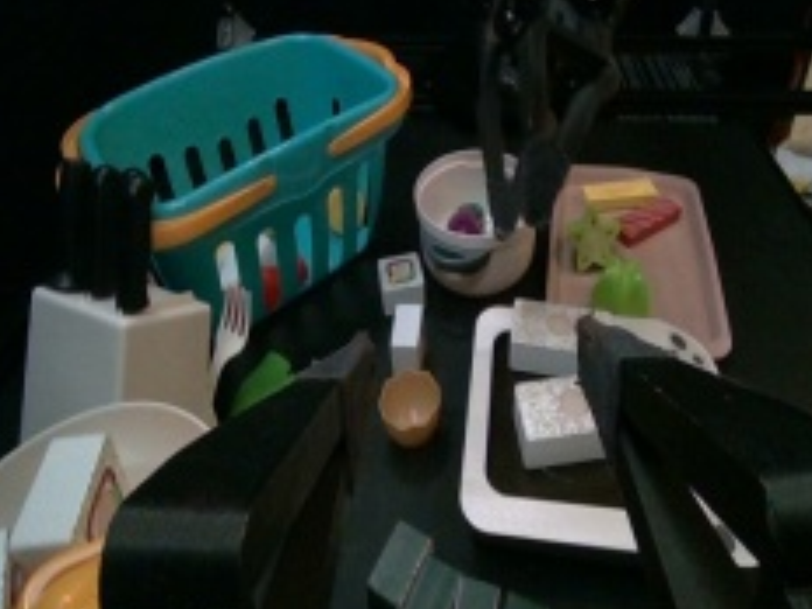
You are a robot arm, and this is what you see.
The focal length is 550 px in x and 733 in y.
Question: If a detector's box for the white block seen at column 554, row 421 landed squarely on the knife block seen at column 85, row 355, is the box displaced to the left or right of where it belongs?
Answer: Left.

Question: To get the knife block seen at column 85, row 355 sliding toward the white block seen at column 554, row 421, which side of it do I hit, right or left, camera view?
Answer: Left.

